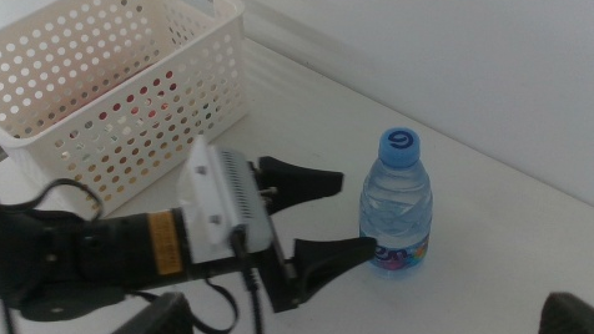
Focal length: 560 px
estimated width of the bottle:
6.0cm
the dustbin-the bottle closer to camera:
the bottle
